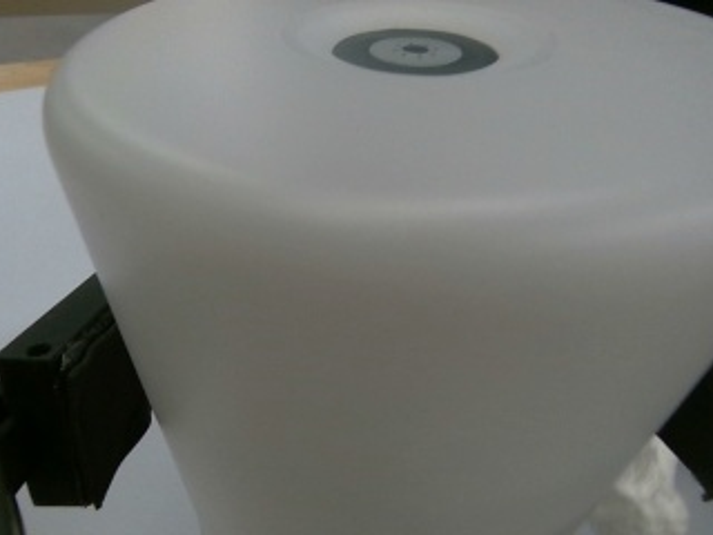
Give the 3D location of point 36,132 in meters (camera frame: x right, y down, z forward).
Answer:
(-0.201, -0.085, 0.291)

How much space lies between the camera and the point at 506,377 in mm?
51

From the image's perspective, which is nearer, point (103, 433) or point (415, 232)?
point (415, 232)

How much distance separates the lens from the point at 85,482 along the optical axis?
73 mm

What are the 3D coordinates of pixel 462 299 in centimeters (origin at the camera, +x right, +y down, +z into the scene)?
(1.0, 0.3, 4.5)

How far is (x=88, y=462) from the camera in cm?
7.2

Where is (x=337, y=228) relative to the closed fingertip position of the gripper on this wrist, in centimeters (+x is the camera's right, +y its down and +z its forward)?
(-0.5, -1.1, -7.0)

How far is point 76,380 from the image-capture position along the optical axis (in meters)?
0.067

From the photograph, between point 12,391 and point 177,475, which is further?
point 177,475

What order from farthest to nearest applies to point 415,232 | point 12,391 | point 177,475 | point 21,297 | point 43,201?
1. point 43,201
2. point 21,297
3. point 177,475
4. point 12,391
5. point 415,232

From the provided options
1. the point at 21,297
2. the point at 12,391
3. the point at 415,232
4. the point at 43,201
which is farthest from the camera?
the point at 43,201

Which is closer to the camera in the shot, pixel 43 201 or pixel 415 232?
pixel 415 232

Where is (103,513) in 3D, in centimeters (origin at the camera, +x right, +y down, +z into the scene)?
(-8.0, 7.7, 14.7)

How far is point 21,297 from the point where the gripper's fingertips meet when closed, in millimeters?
168

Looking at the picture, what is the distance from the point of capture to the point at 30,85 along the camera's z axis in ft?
1.175

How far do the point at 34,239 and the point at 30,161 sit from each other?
74 mm

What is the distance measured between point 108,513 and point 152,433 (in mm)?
29

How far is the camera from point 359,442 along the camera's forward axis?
0.185ft

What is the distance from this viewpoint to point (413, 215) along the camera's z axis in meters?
0.044

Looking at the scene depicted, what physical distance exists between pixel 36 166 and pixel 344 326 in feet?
0.957

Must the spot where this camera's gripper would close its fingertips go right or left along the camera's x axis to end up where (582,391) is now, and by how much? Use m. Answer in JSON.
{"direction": "right", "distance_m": 0.021}

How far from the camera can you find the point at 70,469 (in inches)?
2.80

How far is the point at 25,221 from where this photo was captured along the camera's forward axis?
0.758 feet

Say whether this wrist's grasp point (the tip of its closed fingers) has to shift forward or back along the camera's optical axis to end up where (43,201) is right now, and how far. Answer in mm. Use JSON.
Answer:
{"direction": "forward", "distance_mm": 131}

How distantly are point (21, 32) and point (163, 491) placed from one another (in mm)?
1683

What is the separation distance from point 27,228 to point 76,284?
0.159ft
